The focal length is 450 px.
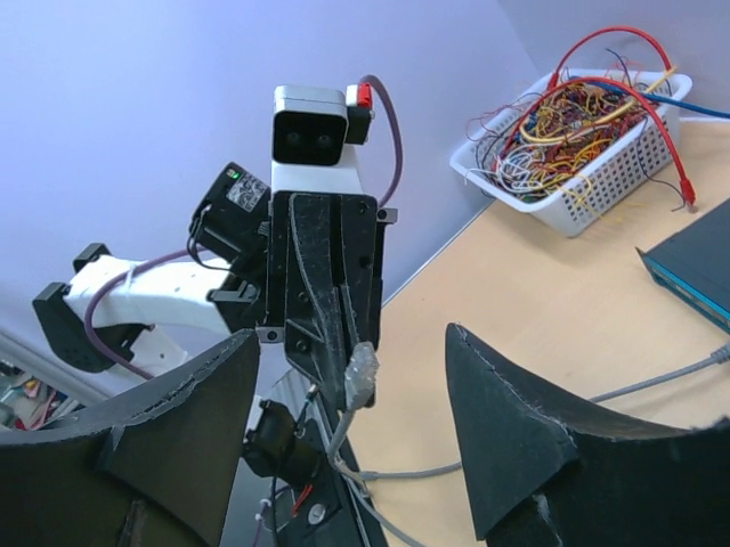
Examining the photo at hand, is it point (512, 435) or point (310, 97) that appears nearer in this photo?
point (512, 435)

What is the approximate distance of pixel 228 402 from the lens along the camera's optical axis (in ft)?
0.376

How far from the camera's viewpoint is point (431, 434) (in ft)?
1.918

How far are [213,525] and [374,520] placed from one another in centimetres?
51.5

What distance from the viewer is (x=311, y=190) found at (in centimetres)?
27.2

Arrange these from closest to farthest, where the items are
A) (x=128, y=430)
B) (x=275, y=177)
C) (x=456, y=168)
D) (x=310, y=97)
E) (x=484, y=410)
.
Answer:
1. (x=128, y=430)
2. (x=484, y=410)
3. (x=310, y=97)
4. (x=275, y=177)
5. (x=456, y=168)

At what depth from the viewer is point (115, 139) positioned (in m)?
0.710

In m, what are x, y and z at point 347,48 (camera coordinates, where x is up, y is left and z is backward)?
(0.391, 0.034, -0.767)

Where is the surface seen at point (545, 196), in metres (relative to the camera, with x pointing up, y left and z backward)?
(0.110, -0.245, -0.617)

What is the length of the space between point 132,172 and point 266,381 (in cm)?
47.9

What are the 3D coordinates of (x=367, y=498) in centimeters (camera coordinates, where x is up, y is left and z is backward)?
(-28.9, -0.1, -58.4)

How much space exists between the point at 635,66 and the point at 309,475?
0.778 metres

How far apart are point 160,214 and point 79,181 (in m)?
0.129

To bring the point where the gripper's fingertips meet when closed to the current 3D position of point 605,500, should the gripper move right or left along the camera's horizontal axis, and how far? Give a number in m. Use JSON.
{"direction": "right", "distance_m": 0.035}

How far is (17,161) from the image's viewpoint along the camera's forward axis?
688mm

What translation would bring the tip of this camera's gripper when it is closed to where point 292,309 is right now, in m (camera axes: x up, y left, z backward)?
(0.000, 0.039, -0.118)

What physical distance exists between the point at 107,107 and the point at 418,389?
64.1 centimetres

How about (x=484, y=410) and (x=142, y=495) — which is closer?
(x=142, y=495)

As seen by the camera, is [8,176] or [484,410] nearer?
[484,410]

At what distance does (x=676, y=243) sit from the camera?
1.568ft

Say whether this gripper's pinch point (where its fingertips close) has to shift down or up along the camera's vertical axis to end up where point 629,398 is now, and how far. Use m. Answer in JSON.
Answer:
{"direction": "down", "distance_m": 0.103}

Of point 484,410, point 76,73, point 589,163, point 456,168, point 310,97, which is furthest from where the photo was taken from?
point 456,168

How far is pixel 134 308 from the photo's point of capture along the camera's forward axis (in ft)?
1.467

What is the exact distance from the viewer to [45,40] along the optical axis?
2.110ft

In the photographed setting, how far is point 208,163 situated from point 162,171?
75 millimetres

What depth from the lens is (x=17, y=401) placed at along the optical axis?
2.037 m

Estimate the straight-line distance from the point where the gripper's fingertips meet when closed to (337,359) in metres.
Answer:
0.070
